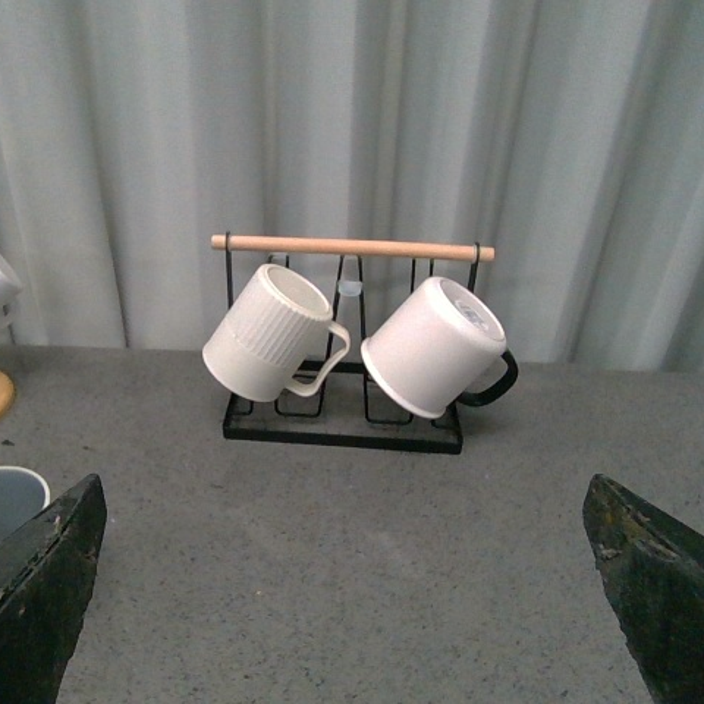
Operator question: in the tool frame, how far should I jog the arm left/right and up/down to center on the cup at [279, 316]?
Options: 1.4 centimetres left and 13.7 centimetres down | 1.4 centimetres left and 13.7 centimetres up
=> 1.4 centimetres left and 13.7 centimetres down
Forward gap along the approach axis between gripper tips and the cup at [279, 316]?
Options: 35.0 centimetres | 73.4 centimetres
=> 35.0 centimetres
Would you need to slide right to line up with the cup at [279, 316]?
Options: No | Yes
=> No
